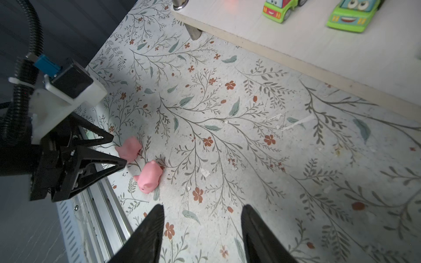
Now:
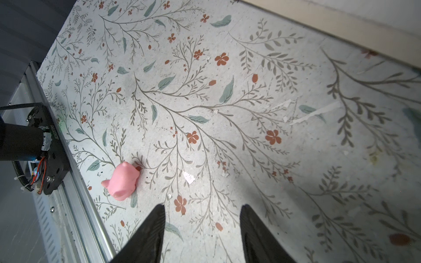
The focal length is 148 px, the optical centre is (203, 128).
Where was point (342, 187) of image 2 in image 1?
[319, 173]
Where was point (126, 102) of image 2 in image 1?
[152, 115]
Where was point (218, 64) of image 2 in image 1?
[228, 88]
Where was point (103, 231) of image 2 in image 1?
[126, 224]
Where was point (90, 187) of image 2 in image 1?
[115, 186]
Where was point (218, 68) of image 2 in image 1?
[227, 91]
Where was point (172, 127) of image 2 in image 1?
[191, 134]
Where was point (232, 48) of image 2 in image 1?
[238, 77]
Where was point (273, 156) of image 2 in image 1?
[270, 153]
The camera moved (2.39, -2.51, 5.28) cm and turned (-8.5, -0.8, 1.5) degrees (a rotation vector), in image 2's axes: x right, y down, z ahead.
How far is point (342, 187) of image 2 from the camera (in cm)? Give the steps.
Same point in image 1: (319, 173)
Lens distortion: small
Corrected for the turn = (319, 173) rotated by (8.5, 0.8, -1.5) degrees = (319, 147)
Parallax in y = 147 - 187 = -40 px
Pixels from centre = 147 - 128 = 19 px
Depth = (focal length × move down - pixels from centre × move ahead) / parallax = (148 × (-2.51) - 19 × 5.28) / (-40) = (-371.48 - 100.32) / (-40) = -471.8 / (-40) = 11.8 cm
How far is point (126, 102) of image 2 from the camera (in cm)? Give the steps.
Same point in image 1: (152, 115)
Lens distortion: small
Corrected for the turn = (152, 115) rotated by (8.5, 0.8, -1.5) degrees = (153, 94)
Parallax in x = 153 - 126 = 27 px
Pixels from centre = 153 - 203 = -50 px
Depth = (focal length × move right - pixels from centre × move ahead) / parallax = (148 × 2.39 - (-50) × 5.28) / 27 = (353.72 - (-264)) / 27 = 617.72 / 27 = 22.9 cm
